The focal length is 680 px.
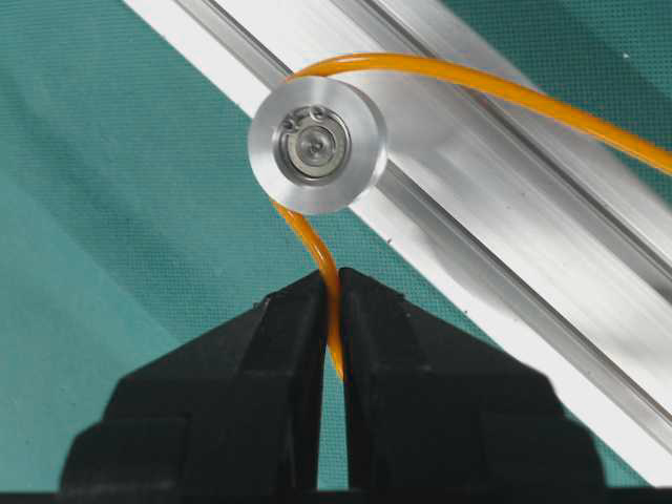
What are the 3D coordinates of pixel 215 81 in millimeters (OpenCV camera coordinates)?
(-37, -57, 217)

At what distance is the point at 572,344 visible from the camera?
203 millimetres

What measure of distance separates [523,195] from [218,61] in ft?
0.34

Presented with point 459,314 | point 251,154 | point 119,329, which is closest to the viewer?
point 251,154

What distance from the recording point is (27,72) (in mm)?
263

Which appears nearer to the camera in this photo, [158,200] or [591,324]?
[591,324]

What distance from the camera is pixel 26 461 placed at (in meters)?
0.30

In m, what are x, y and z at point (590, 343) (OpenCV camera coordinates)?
(0.077, 0.024, 0.203)

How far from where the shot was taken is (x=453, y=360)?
3.51 inches

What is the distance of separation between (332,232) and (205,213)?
4.9cm

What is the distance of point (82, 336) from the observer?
279mm

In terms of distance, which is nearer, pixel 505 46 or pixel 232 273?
pixel 505 46

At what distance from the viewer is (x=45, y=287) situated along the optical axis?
0.915 ft

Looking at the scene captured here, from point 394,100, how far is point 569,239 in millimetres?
66

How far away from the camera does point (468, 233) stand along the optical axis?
20.8 centimetres

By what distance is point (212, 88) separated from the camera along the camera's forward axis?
0.24 m

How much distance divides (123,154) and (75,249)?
4.5 centimetres
